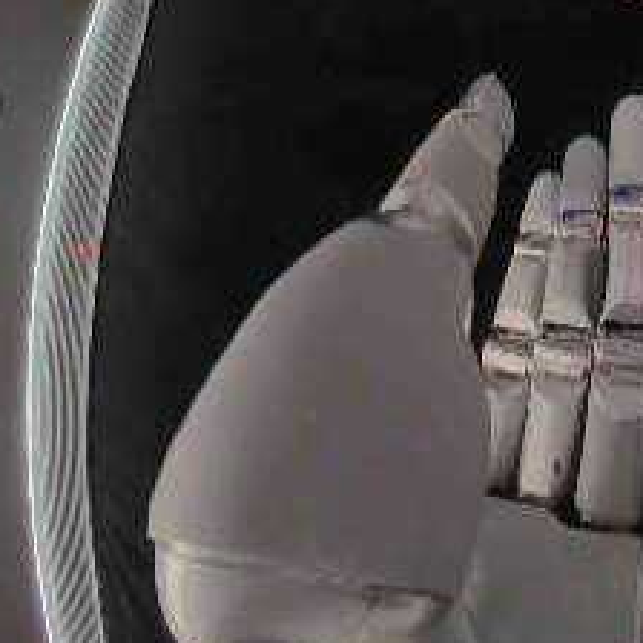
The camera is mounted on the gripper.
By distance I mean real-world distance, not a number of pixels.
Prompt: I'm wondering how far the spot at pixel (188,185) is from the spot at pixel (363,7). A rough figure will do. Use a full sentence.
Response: The spot at pixel (363,7) and the spot at pixel (188,185) sit about 58 cm from each other.

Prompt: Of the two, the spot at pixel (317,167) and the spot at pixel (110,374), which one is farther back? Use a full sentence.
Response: Ranking the spot at pixel (317,167) and the spot at pixel (110,374) by depth, the farther comes out as the spot at pixel (110,374).

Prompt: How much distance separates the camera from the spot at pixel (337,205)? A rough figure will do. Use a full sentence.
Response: The z-distance from the camera to the spot at pixel (337,205) is 74 cm.

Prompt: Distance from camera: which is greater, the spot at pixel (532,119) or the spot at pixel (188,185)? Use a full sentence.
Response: Looking at the spot at pixel (532,119) and the spot at pixel (188,185), the one further back is the spot at pixel (188,185).

